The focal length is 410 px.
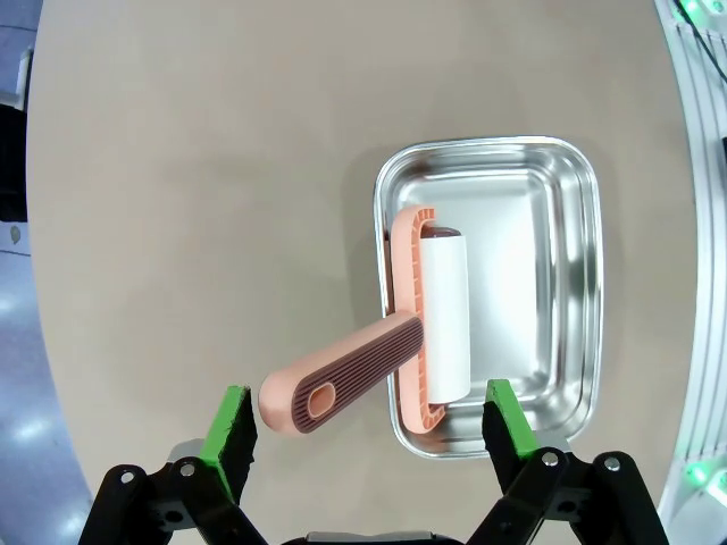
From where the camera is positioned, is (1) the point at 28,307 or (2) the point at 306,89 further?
(1) the point at 28,307

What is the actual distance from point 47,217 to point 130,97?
0.142 m

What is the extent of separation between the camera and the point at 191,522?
0.299ft

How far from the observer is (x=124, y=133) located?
28.8 centimetres

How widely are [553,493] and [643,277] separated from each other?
9.43 inches

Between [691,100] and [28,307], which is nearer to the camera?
[691,100]

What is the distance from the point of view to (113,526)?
0.071m

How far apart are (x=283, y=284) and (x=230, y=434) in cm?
17.8

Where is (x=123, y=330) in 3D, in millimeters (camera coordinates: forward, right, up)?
(309, -203, -44)

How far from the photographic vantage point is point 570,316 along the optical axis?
0.246 meters

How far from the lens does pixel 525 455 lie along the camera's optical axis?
0.100 meters

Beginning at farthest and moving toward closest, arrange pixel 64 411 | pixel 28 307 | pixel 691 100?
pixel 28 307 → pixel 64 411 → pixel 691 100

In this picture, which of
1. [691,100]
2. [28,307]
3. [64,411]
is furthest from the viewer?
[28,307]

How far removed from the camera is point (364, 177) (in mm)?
271

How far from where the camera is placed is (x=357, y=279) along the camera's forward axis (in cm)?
28.0

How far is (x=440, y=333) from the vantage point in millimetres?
230

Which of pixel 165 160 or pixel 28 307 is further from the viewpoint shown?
pixel 28 307

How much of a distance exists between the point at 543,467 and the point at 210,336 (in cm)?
26.3

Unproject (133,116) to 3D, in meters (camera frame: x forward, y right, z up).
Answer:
(0.285, -0.188, 0.134)

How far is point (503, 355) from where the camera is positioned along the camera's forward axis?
0.902ft

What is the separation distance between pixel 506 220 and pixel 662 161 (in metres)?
0.138

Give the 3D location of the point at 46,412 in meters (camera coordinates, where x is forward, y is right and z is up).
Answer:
(1.337, -1.360, -0.575)

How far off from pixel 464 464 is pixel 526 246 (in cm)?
17.0
